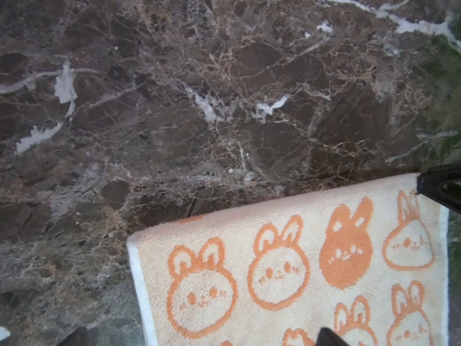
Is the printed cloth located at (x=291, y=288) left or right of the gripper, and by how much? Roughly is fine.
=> 7 cm right
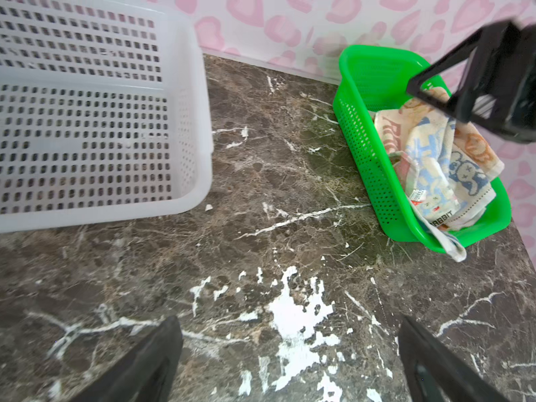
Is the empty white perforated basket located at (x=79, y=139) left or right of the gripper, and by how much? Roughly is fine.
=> 27 cm left
